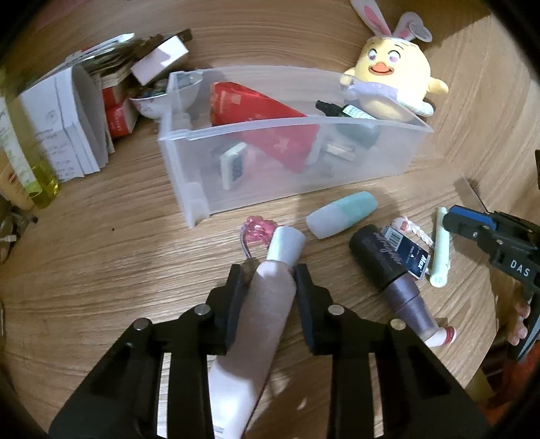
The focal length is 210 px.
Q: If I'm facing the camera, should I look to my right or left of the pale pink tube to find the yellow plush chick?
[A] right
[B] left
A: [B] left
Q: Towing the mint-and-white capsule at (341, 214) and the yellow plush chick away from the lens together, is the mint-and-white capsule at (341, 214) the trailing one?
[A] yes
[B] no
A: [A] yes
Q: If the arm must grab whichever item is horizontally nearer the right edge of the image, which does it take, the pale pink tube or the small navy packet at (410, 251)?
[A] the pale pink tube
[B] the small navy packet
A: [B] the small navy packet
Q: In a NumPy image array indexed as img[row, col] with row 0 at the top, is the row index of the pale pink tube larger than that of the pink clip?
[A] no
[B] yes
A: [B] yes
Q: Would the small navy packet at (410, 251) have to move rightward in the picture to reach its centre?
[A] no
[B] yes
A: [A] no
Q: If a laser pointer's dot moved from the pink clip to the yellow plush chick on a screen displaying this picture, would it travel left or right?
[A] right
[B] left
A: [A] right
